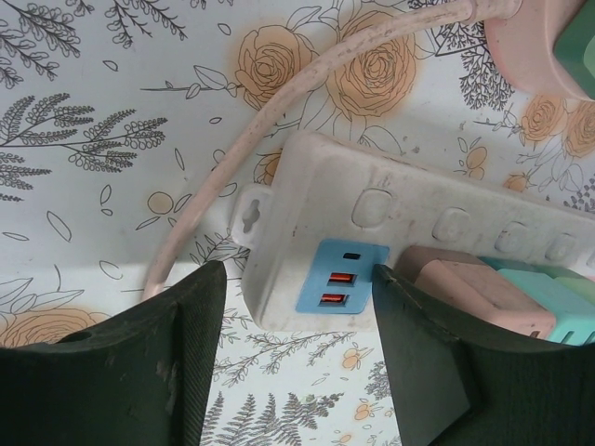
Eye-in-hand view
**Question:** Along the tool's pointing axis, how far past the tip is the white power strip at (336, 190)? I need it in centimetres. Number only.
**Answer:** 0.8

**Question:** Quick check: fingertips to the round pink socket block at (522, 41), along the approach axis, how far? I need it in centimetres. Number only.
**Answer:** 6.3

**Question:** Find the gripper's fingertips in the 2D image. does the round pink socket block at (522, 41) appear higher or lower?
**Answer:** higher

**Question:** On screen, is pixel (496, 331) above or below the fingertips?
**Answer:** below

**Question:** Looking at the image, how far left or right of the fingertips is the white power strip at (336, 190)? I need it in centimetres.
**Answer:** 1.3 to the right

